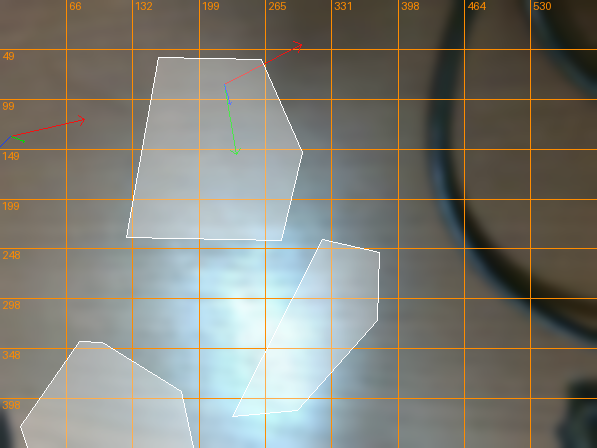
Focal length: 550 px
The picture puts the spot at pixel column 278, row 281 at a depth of 17.9cm.
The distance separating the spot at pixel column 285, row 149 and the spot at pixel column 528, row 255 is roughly 7.8cm.
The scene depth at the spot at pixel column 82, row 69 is 16.5cm.
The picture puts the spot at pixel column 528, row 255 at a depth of 16.4cm.
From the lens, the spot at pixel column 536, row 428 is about 18.4cm away.
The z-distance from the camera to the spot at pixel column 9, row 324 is 20.4cm.
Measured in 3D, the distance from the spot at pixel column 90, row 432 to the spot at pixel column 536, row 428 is 16.9cm.
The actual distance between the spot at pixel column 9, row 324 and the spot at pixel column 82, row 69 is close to 10.4cm.
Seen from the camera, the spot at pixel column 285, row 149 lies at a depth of 16.4cm.
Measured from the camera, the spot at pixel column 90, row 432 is 21.7cm away.
